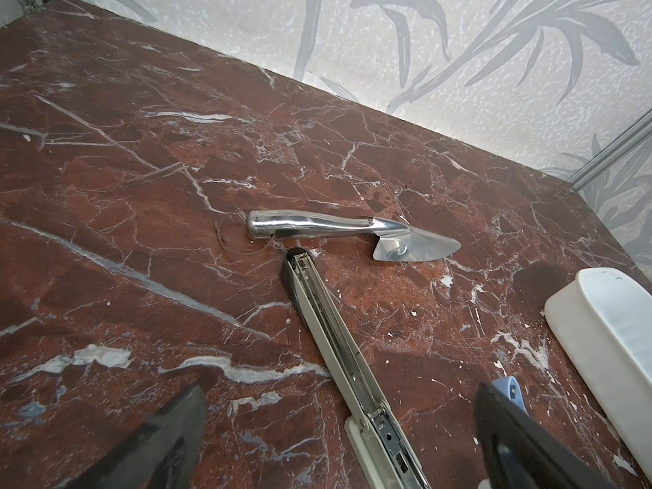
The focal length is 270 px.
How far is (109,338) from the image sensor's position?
19.7cm

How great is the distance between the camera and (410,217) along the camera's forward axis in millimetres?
390

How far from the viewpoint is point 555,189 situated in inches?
25.91

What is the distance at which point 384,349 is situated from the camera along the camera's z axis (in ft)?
0.849

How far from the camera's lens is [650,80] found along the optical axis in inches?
22.46

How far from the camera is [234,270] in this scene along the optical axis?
0.255 metres

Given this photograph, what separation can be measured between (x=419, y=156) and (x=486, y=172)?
182mm

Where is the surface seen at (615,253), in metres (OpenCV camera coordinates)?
(0.628, 0.018, 0.565)

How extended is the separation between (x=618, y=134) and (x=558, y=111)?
0.211 meters

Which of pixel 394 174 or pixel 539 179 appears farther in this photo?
pixel 539 179

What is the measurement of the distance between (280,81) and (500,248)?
0.453 meters

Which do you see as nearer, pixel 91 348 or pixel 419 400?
pixel 91 348

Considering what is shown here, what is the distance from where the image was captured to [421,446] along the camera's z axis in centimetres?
22.1

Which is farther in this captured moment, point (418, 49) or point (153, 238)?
point (418, 49)

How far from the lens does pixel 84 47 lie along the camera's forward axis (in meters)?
0.360

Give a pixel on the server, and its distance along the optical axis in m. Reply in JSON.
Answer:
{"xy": [329, 226], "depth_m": 0.289}

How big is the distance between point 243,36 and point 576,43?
2.096 feet

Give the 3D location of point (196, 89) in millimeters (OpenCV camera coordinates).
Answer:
(-179, -203, 390)
